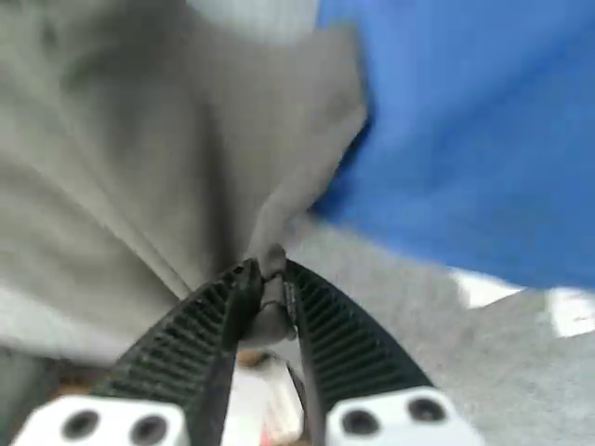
**Question:** Along the viewing direction, how far away is the surface at column 108, row 379? Reply in plain English.
**Answer:** 8.5cm.

**Question:** Compute the depth of the surface at column 427, row 397 in camera coordinates. Reply in plain English.
**Answer:** It's 7.9cm away.

**Question:** Looking at this photo, is the surface at column 505, row 403 or the surface at column 97, row 150 farther from where the picture was taken? Reply in plain English.
**Answer:** The surface at column 505, row 403 is more distant.

**Question:** Is the surface at column 160, row 161 in front of the surface at column 350, row 365, as seen from the camera? (yes/no)
**Answer:** no

**Question:** So how far away from us is the surface at column 427, row 267 in this picture? Reply in plain English.
**Answer:** Looks like 20.1cm.

